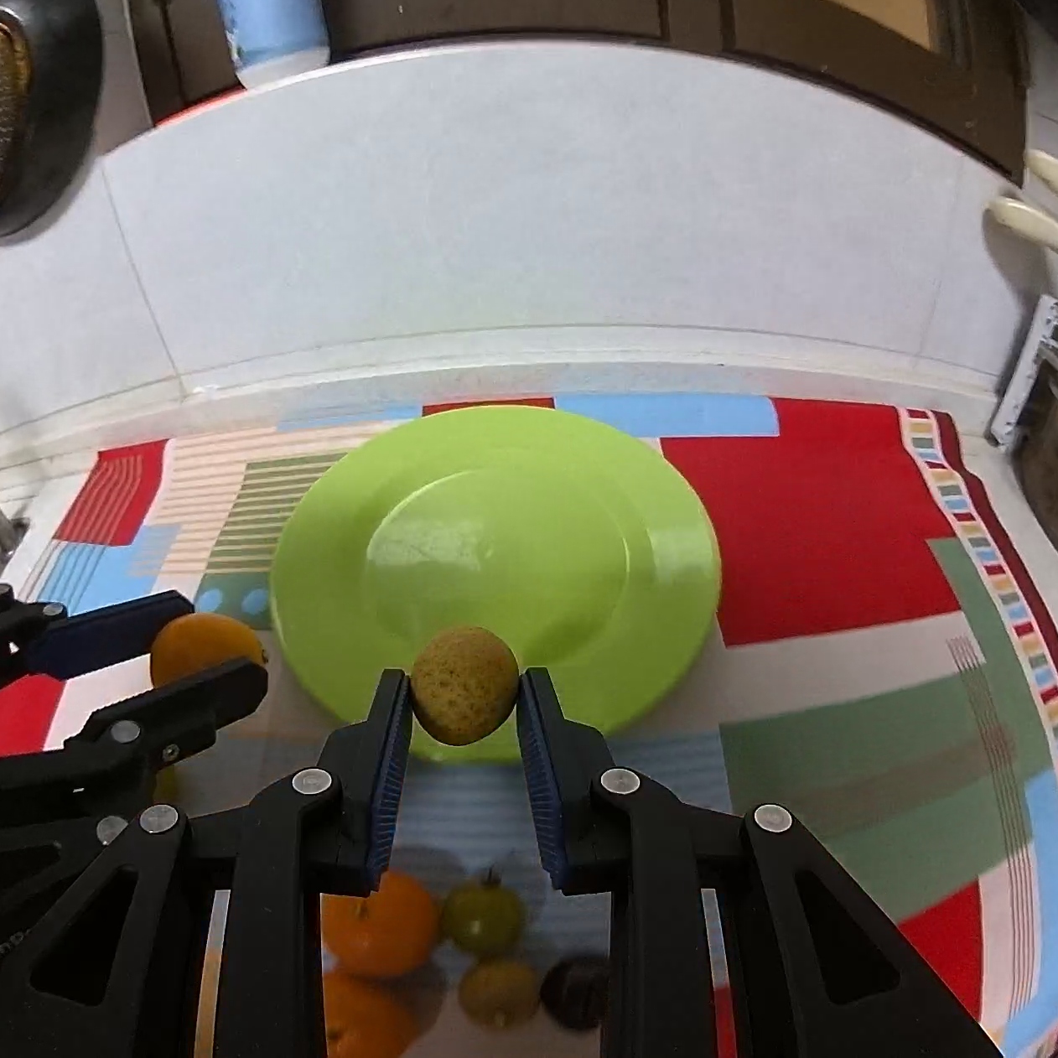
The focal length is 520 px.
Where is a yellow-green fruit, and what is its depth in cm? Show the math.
Location: (463, 677)
Endpoints: (422, 725), (504, 643)
Size in the image = sqrt((504 - 422)^2 + (725 - 643)^2) = 116 px
Real size ≈ 2.6 cm
Depth = focal length * real size / size in the image = 520 * 2.6 / 116 = 11.7 cm
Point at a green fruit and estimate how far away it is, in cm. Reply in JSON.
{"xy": [481, 912], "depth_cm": 13.3}
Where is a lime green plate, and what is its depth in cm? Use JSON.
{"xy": [537, 526], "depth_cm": 26.3}
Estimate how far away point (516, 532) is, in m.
0.262
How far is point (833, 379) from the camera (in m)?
0.284
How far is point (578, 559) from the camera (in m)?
0.246
